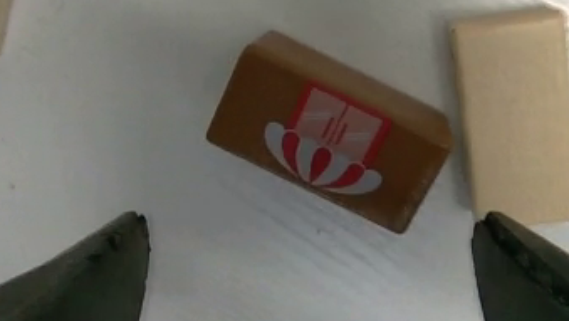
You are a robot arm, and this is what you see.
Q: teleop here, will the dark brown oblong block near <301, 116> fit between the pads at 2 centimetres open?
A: No.
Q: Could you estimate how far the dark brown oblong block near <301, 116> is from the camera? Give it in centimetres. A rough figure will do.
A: ~17 centimetres.
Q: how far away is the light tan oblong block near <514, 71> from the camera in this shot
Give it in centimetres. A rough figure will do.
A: ~18 centimetres.
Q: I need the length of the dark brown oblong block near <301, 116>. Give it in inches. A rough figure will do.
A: ~2 inches.
